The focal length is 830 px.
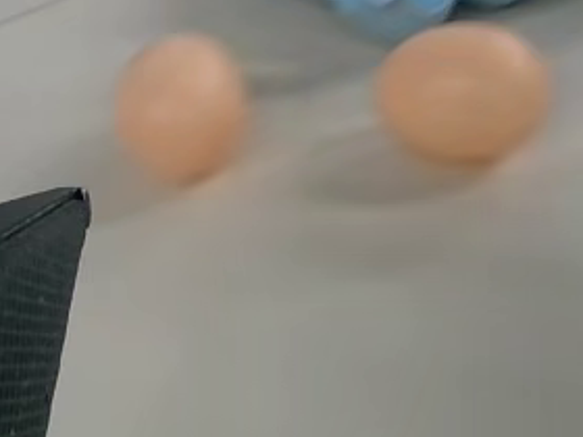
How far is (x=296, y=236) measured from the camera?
0.706 feet

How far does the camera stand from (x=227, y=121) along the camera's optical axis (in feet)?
0.737

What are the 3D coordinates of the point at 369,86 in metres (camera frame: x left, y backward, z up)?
(-0.026, -0.272, 0.045)

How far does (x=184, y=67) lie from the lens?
0.718 feet

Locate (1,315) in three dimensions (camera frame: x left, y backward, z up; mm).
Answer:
(26, -75, -9)

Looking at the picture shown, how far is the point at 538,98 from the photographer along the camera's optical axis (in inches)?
8.48

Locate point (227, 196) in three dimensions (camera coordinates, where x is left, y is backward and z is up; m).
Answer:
(0.018, -0.231, 0.006)

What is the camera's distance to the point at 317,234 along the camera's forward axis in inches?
8.46

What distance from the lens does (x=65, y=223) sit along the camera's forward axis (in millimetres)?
95

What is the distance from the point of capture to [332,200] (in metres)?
0.225

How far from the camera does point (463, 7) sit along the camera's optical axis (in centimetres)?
31.4

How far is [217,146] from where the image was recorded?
0.223 meters
